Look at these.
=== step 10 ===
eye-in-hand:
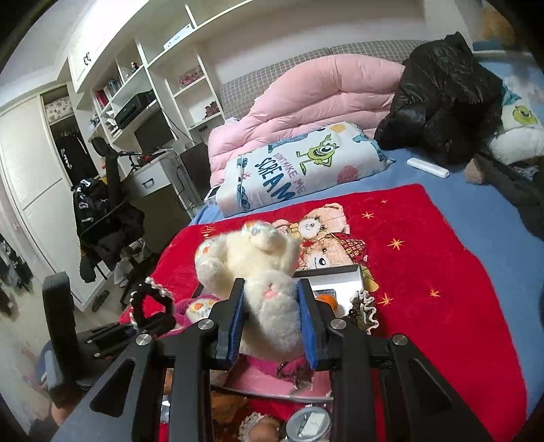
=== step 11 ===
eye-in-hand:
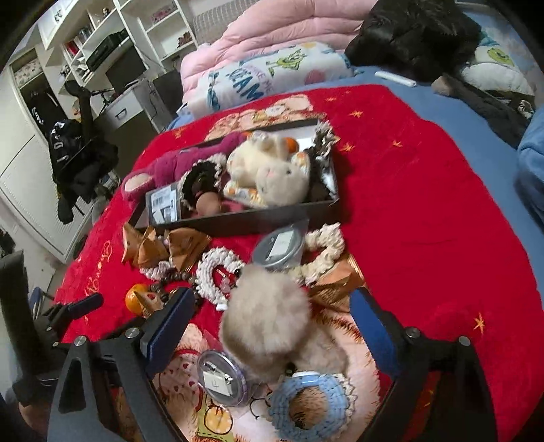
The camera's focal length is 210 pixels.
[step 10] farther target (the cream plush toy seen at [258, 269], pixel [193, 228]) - pixel [193, 228]
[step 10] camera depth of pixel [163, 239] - 71.2 inches
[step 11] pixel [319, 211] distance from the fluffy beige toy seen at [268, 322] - 4.9 inches
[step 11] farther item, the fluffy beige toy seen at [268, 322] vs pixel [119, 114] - pixel [119, 114]
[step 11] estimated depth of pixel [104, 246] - 13.6 inches
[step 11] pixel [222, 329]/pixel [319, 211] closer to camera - pixel [222, 329]
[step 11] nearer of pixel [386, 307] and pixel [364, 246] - pixel [386, 307]
